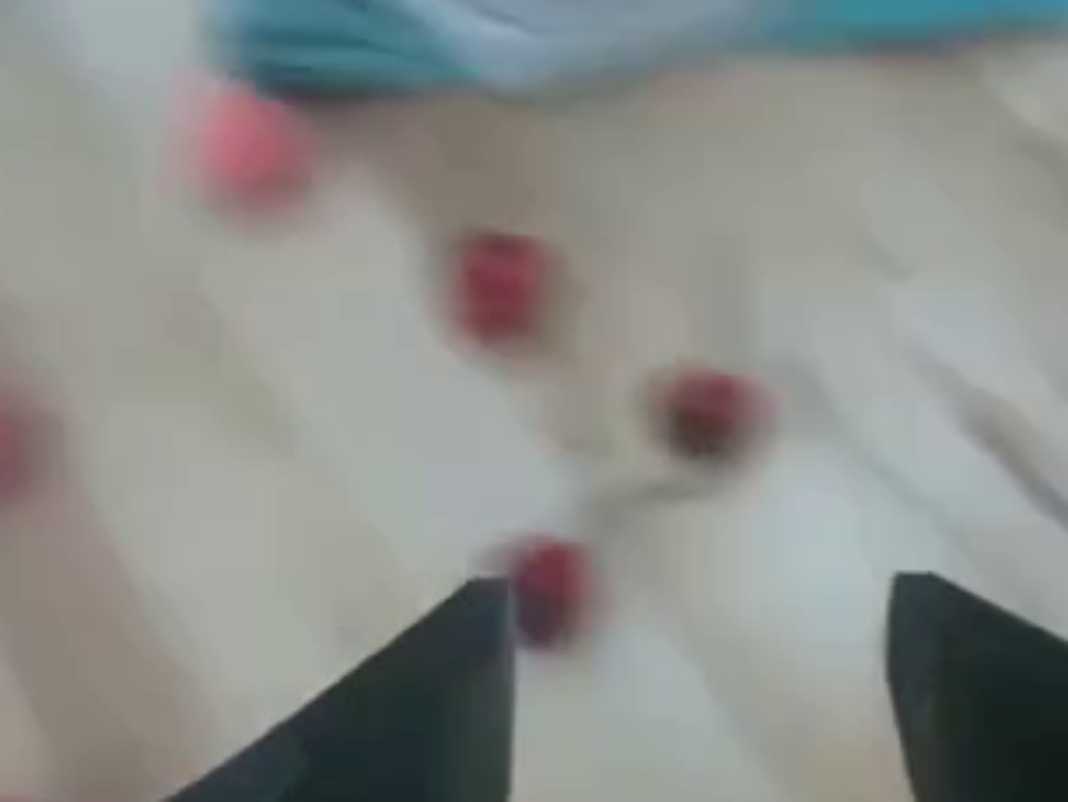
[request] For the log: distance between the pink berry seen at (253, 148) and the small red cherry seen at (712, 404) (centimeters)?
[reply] Estimated: 12 cm.
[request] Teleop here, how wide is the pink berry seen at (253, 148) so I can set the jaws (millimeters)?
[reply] Something like 26 mm.
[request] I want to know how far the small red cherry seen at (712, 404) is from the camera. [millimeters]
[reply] Around 234 mm.
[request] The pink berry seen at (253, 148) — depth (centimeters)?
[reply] Its depth is about 27 cm.
